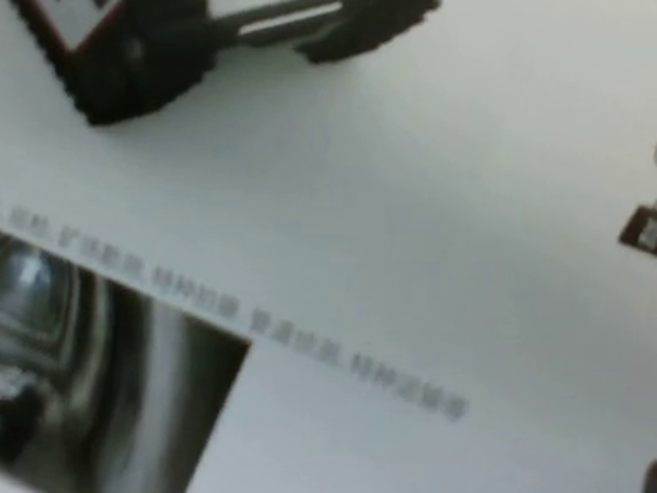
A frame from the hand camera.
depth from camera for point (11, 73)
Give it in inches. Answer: 6.3 inches
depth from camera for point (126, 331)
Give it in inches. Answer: 5.9 inches
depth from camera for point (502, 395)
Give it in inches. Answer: 5.4 inches
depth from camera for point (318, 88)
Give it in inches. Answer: 5.9 inches
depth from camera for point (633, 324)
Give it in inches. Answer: 5.3 inches
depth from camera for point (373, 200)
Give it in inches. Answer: 5.7 inches
